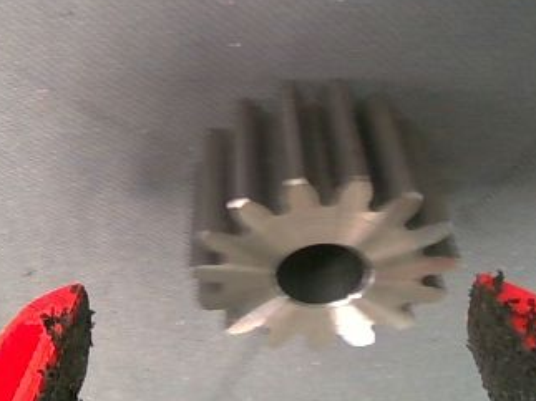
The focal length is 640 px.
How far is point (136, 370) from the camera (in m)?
0.160
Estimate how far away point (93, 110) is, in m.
0.110
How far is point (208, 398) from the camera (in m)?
0.168
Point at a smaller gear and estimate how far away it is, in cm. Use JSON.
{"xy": [324, 222], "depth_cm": 9.2}
